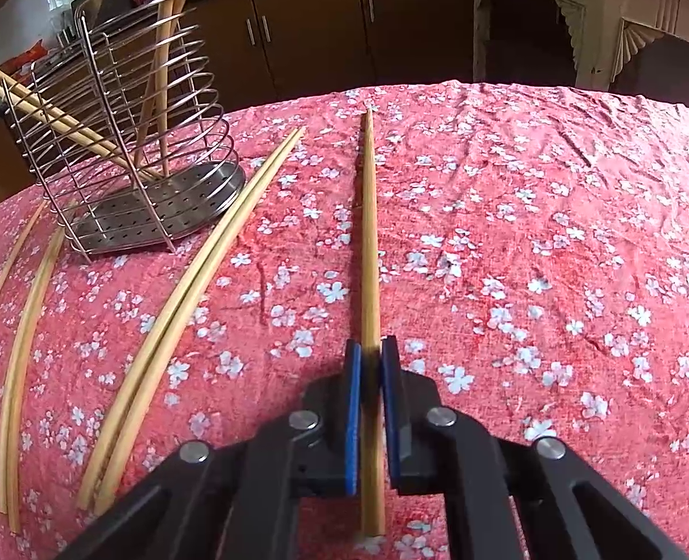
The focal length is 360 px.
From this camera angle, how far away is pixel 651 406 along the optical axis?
0.09 m

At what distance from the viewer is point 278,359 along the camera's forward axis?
13.5 centimetres

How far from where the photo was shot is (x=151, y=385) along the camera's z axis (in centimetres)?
13.1

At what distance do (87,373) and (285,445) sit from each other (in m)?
0.14

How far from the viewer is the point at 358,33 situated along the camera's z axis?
1034 mm

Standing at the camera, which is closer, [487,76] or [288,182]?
[288,182]

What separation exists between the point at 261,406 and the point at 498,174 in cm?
17.5

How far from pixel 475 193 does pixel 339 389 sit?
135 millimetres

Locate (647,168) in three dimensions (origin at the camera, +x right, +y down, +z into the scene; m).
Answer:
(0.222, -0.080, 0.179)

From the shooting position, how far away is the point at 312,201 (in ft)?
0.63

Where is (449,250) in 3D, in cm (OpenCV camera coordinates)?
(4.8, -1.4, 15.7)

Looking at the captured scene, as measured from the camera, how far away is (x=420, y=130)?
0.22m

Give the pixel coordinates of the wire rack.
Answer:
(142, 132)

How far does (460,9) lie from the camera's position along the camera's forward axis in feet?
3.07

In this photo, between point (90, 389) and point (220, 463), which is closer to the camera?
point (220, 463)

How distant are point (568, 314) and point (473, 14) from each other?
132.1 centimetres

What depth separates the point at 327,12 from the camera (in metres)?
0.97

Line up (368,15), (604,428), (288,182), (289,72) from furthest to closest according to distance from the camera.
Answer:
(289,72), (368,15), (288,182), (604,428)
